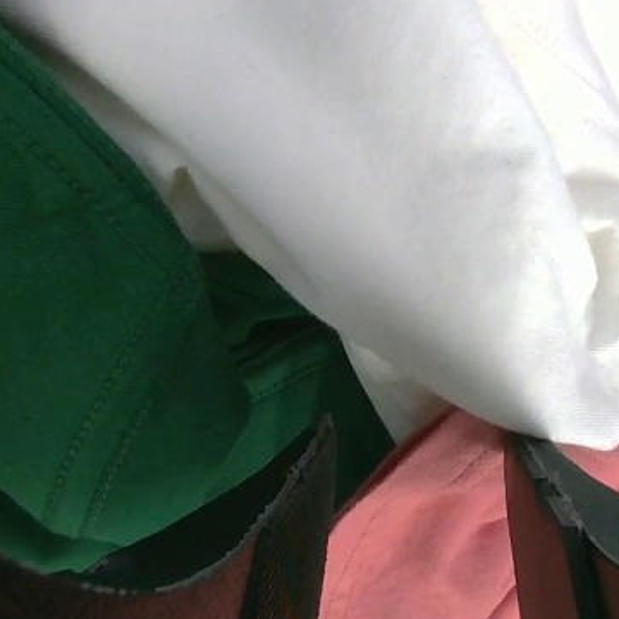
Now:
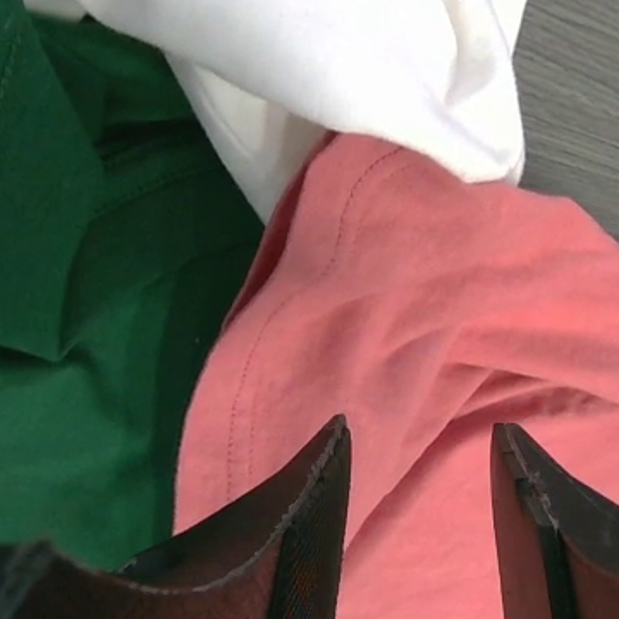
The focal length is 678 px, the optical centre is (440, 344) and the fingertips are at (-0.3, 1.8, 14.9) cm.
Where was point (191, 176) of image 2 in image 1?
[319, 370]
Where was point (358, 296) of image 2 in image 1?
[461, 490]
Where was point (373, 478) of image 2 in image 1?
out of view
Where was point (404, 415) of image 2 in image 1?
[493, 588]
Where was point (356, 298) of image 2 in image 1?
[460, 491]
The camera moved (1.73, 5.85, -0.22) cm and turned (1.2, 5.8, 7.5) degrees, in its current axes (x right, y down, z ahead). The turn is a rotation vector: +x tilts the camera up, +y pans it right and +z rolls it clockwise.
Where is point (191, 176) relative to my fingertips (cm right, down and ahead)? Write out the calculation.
In image 1: (319, 370)
Lens distortion: small
Corrected for the turn = (319, 370) rotated by (-1.2, -5.8, -7.5) degrees = (252, 406)
Shift in y = 406 - 176 = 230 px
Pixels from centre = 406 - 344 = 62 px
Depth = (focal length · move down - pixels from centre · move ahead) / shift = (678 · 5.85 - 62 · (-0.22)) / 230 = (3966.3 - (-13.64)) / 230 = 3979.94 / 230 = 17.3 cm
Right of the camera = (x - centre x) · depth / focal length = (191 - 440) · 17.3 / 678 = -6.4 cm
Down from the camera = (y - centre y) · depth / focal length = (176 - 344) · 17.3 / 678 = -4.3 cm
From the fingertips = (right, down, depth) - fingertips = (-6.4, -4.3, 17.3) - (-0.3, 1.8, 14.9) = (-6.1, -6.1, 2.4) cm
Is that point where the fingertips would close? no
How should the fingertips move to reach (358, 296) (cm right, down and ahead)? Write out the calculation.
In image 1: (461, 490)
Lens distortion: small
Corrected for the turn = (461, 490) rotated by (-1.2, -5.8, -7.5) degrees = (412, 505)
Shift in y = 505 - 296 = 209 px
Pixels from centre = 505 - 344 = 161 px
Depth = (focal length · move down - pixels from centre · move ahead) / shift = (678 · 5.85 - 161 · (-0.22)) / 209 = (3966.3 - (-35.42)) / 209 = 4001.72 / 209 = 19.1 cm
Right of the camera = (x - centre x) · depth / focal length = (358 - 440) · 19.1 / 678 = -2.3 cm
Down from the camera = (y - centre y) · depth / focal length = (296 - 344) · 19.1 / 678 = -1.4 cm
From the fingertips = (right, down, depth) - fingertips = (-2.3, -1.4, 19.1) - (-0.3, 1.8, 14.9) = (-2.0, -3.2, 4.2) cm
Is that point where the fingertips would close? no
